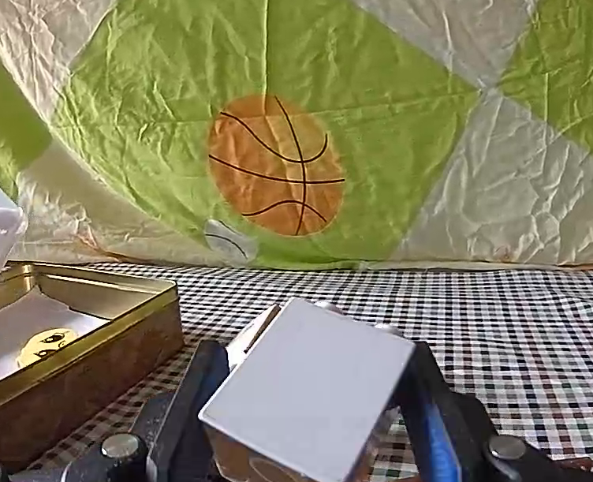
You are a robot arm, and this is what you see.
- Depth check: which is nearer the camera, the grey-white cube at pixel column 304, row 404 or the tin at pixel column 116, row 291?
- the grey-white cube
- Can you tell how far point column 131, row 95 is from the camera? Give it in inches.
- approximately 21.3 in
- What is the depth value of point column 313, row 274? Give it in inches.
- approximately 22.4 in
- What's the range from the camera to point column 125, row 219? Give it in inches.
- approximately 23.8 in
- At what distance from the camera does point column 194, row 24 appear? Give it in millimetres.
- approximately 510 mm
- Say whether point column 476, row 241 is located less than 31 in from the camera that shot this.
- yes
